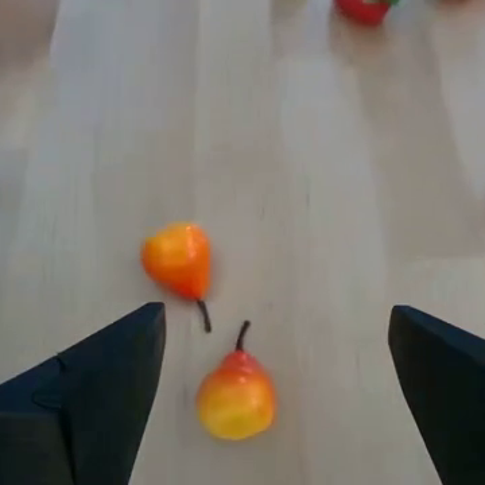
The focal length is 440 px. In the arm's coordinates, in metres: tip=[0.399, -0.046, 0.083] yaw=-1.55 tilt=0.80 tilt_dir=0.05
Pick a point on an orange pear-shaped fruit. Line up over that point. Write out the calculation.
Orange pear-shaped fruit: pixel (236, 398)
Going straight down, the gripper lands at: (267, 371)
Gap right in the picture ≈ -0.012 m
Gap up in the picture ≈ -0.011 m
Picture right, in the arm's axes = (cos(yaw), sin(yaw)) = (cos(-1.55), sin(-1.55)) = (0.021, -1.000)
Picture up, in the arm's axes = (-sin(yaw), cos(yaw)) = (1.000, 0.021)
Move = gap right × picture right + gap up × picture up = -0.012 × (0.021, -1.000) + (-0.011) × (1.000, 0.021) = (-0.011, 0.012) m
Goal = tip + move = (0.399, -0.046) + (-0.011, 0.012) = (0.388, -0.034) m
Length of the move = √((-0.011)² + 0.012²) = 0.016 m
Lined up before moving (within 0.02 m)? 0.016 < 0.02, so yes
